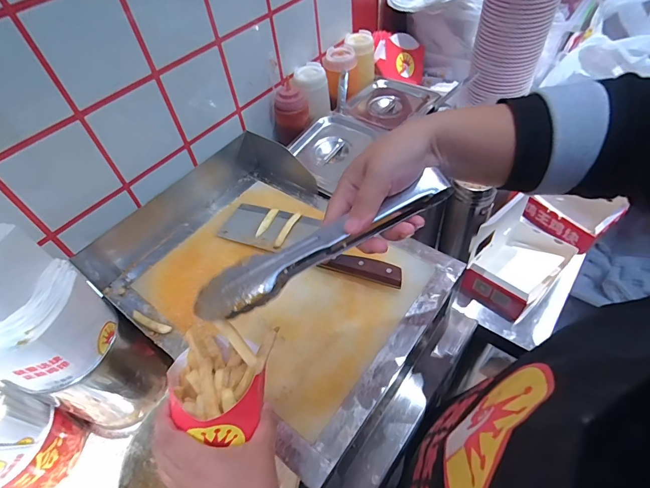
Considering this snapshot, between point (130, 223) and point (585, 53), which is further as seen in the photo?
point (585, 53)

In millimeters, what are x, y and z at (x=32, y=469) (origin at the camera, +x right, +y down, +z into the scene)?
(-364, 280, 461)

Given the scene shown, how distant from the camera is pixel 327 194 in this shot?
2.065ft

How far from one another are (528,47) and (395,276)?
57.0 cm

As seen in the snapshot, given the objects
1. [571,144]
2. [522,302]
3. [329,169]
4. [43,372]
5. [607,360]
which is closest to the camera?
[607,360]

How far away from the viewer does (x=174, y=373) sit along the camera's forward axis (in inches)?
13.47

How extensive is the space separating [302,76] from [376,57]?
232 mm

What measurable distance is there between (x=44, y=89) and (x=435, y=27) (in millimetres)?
792

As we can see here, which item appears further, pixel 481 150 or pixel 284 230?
pixel 284 230

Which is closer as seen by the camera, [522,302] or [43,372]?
[43,372]

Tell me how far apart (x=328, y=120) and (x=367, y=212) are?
47.0 centimetres

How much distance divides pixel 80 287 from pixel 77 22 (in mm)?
415

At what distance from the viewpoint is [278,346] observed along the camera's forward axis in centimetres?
46.4

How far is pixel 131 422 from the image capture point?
0.541 m

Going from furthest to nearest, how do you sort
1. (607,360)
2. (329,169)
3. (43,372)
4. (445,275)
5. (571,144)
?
(329,169)
(445,275)
(43,372)
(571,144)
(607,360)

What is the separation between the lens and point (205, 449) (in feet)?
0.988

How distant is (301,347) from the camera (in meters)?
0.462

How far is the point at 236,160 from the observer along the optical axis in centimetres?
68.3

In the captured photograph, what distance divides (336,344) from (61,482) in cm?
42.9

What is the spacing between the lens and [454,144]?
0.308m

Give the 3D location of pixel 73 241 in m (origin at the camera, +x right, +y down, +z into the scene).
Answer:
(-0.361, -0.004, 0.533)

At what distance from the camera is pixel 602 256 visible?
2.955 feet

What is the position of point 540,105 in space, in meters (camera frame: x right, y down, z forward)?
(0.178, -0.114, 0.305)
